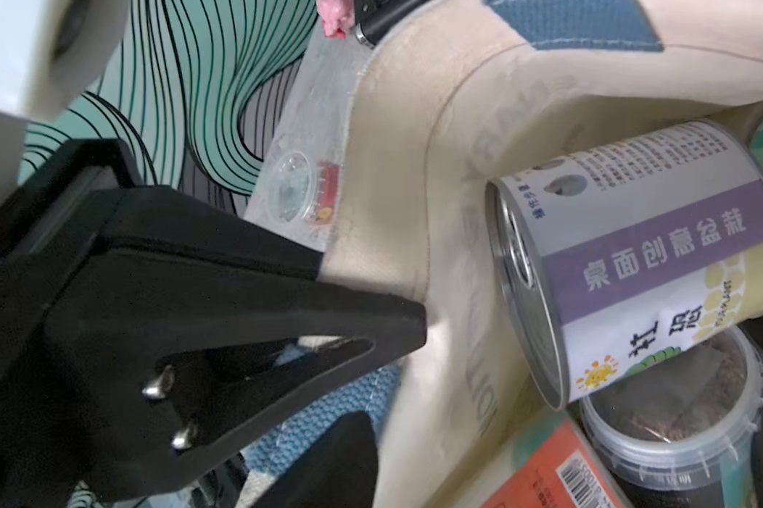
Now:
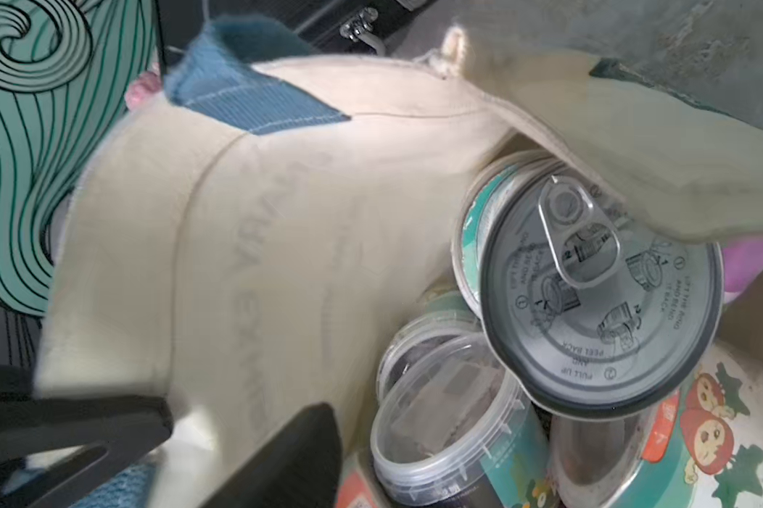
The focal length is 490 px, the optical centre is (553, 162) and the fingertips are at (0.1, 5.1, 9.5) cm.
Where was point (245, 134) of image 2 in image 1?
[522, 45]
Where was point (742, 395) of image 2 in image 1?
out of view
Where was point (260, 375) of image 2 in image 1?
[475, 293]
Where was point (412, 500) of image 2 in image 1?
[638, 479]
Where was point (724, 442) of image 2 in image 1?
out of view
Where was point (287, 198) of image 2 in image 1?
[520, 118]
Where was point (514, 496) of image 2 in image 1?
[736, 500]
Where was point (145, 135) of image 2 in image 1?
[432, 29]
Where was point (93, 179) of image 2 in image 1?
[377, 66]
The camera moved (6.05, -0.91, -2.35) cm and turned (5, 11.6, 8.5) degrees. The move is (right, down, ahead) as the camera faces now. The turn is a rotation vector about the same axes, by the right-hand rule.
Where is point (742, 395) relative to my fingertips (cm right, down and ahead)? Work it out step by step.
Same point in image 1: out of view, so can't triangulate
Depth ≈ 18.9 cm
Right of the camera ≈ 7.3 cm
Down from the camera ≈ 8.4 cm
Offset = (right, down, depth) - fingertips = (7.3, 8.4, 18.9) - (0.1, 5.1, 9.5) = (7.2, 3.3, 9.4) cm
Between the fingers? no
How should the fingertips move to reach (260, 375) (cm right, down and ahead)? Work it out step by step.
Same point in image 1: (475, 293)
Lens distortion: small
Without the rotation = (475, 293) rotated by (-5, -11.6, -8.5) degrees = (391, 367)
Shift in x = 391 - 260 = 131 px
Pixels from centre = 391 - 553 = -162 px
Depth = (focal length * move right - pixels from centre * move ahead) / shift = (490 * 6.05 - (-162) * (-2.35)) / 131 = (2964.5 - 380.7) / 131 = 2583.8 / 131 = 19.7 cm
Right of the camera ≈ -11.9 cm
Down from the camera ≈ 8.0 cm
Offset = (right, down, depth) - fingertips = (-11.9, 8.0, 19.7) - (0.1, 5.1, 9.5) = (-12.0, 2.9, 10.2) cm
Between the fingers? no
